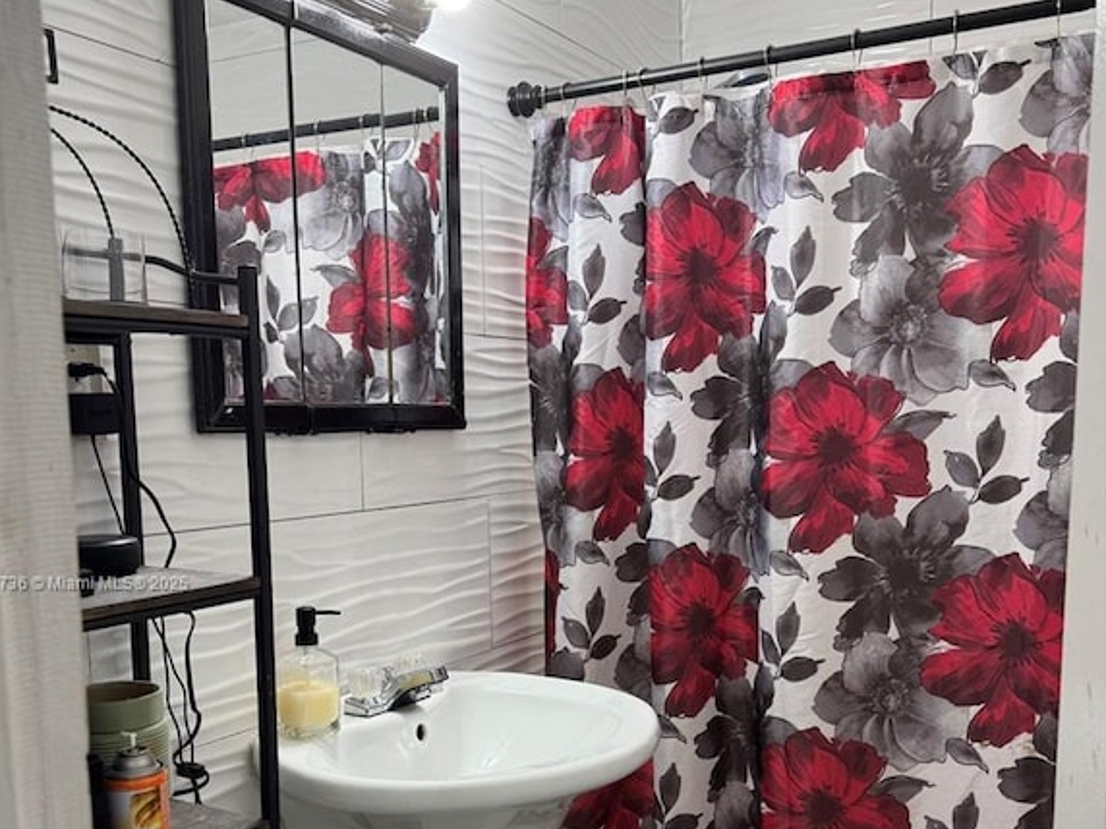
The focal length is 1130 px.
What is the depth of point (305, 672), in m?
1.669
